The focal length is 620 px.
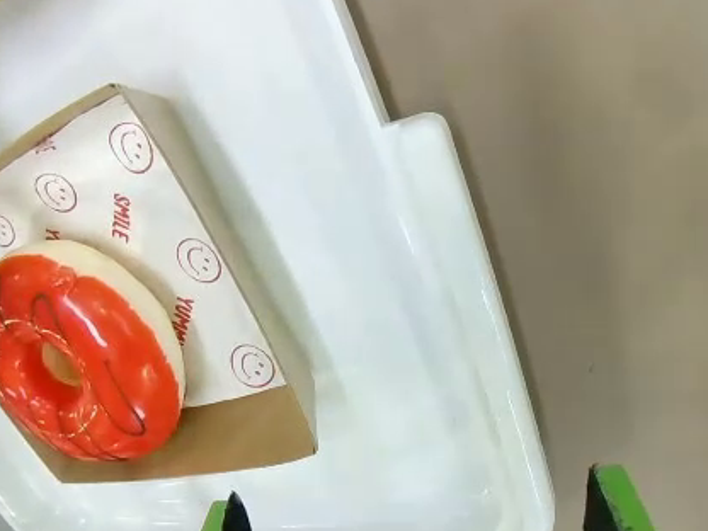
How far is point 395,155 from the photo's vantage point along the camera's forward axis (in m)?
0.154

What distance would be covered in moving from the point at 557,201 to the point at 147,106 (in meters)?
0.124

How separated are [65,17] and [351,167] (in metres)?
0.109

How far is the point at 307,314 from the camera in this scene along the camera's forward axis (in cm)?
20.8

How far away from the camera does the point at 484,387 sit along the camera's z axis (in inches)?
7.05

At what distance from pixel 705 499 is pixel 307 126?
209 mm

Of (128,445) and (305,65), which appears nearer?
(305,65)

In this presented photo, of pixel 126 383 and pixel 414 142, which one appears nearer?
pixel 414 142

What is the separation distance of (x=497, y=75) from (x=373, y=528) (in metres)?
0.183

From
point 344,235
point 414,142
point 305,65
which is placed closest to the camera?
point 414,142

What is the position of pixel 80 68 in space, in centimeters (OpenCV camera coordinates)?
(-9.1, -6.7, 18.6)

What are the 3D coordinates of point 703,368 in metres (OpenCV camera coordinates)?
(0.120, 0.033, 0.186)

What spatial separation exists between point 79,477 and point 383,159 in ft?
0.622

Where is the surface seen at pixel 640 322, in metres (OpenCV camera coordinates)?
(0.093, 0.017, 0.185)

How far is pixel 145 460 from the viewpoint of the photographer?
0.225 m

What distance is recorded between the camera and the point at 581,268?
18.3 centimetres

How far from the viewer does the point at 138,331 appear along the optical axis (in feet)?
0.640

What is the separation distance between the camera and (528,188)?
6.93 inches

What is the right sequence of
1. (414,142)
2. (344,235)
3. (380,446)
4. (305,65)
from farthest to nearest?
(380,446) → (344,235) → (305,65) → (414,142)

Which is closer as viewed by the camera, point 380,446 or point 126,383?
point 126,383

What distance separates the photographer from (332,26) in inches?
5.86

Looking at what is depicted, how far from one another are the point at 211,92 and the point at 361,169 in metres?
0.051

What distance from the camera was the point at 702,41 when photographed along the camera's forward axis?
0.472 ft
